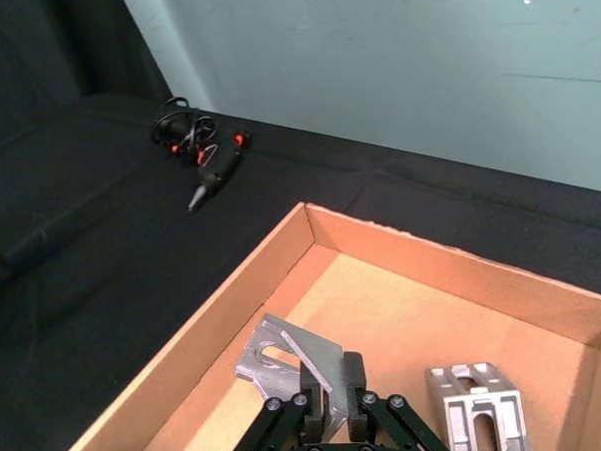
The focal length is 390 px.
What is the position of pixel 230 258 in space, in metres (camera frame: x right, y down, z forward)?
(-0.057, 0.027, 0.320)

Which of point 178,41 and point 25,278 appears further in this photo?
point 178,41

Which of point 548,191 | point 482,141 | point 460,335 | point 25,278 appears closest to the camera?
point 460,335

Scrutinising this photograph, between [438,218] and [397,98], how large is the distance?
0.425 m

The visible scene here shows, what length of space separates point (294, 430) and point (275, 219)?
23.3 cm

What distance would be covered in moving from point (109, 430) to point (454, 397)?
17.2 centimetres

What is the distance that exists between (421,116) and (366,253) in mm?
463

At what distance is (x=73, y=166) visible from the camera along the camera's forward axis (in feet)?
1.619

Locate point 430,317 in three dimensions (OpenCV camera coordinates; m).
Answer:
(0.081, 0.058, 0.244)

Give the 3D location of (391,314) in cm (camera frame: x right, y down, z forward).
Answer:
(5.9, 5.7, 25.1)

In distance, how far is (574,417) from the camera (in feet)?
0.621

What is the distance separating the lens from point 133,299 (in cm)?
31.0

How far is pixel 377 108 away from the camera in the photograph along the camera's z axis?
2.324 feet

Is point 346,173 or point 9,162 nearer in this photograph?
point 346,173

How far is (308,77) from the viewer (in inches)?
29.88

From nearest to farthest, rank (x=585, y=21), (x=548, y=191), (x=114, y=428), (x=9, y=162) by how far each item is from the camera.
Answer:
1. (x=114, y=428)
2. (x=548, y=191)
3. (x=585, y=21)
4. (x=9, y=162)

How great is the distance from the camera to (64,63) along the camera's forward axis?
2.233ft

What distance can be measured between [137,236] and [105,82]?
1.836ft

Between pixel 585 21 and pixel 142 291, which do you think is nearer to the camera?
pixel 142 291

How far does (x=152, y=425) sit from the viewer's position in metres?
0.222

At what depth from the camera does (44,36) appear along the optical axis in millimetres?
656

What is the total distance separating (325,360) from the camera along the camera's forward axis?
0.151 metres

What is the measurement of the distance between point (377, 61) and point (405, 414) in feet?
2.040
